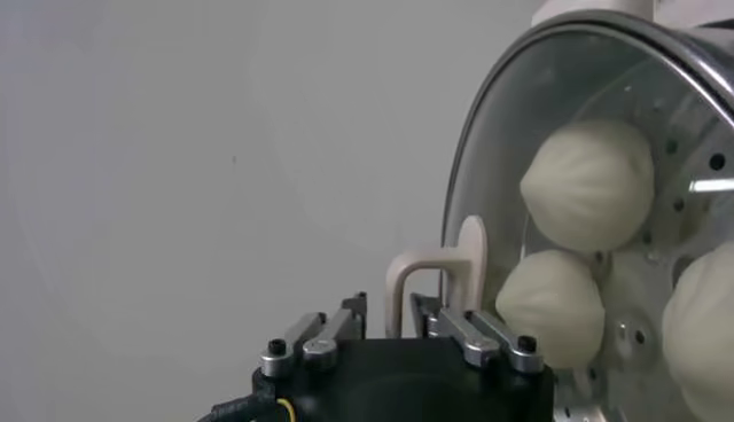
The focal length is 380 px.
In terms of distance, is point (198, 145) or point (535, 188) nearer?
point (535, 188)

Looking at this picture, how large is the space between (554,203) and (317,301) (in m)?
0.350

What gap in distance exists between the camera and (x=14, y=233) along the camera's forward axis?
474 mm

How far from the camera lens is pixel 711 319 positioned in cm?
11.1

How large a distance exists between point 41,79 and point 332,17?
37.7 cm

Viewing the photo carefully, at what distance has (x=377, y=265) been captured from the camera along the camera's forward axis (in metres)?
0.491

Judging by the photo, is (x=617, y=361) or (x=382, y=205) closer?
(x=617, y=361)

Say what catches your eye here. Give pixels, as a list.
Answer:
- cream-white oblong handle [471,255]

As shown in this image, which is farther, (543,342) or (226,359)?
(226,359)

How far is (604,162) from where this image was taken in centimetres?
19.3

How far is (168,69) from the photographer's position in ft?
1.574

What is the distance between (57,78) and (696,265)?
0.646 m

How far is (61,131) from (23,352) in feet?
0.935

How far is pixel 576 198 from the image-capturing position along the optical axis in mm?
199

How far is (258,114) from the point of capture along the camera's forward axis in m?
0.484

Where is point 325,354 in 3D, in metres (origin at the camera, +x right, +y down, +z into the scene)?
(-0.018, 0.057, 0.152)

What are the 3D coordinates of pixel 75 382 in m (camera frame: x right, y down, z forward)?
(-0.379, 0.215, 0.478)

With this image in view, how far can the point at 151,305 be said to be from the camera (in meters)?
0.481
